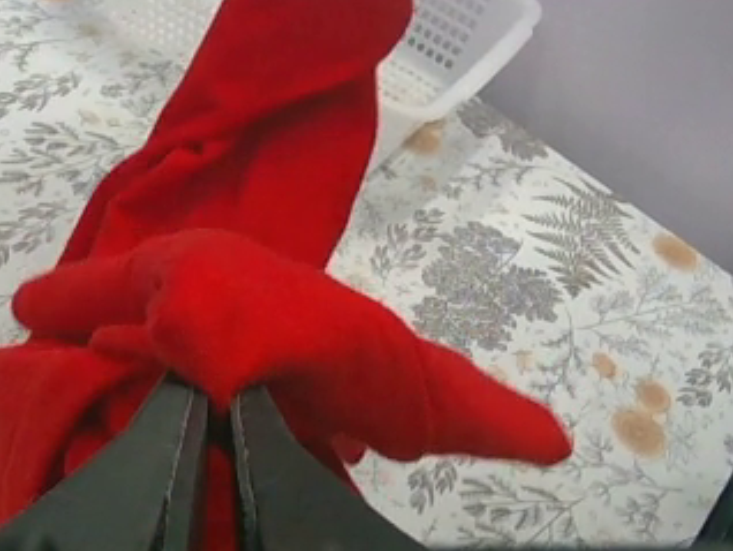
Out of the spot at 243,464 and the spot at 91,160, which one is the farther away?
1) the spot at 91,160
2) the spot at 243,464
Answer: 1) the spot at 91,160
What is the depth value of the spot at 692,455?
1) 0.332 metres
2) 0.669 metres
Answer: 2) 0.669 metres
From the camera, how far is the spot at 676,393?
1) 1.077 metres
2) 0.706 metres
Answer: 2) 0.706 metres
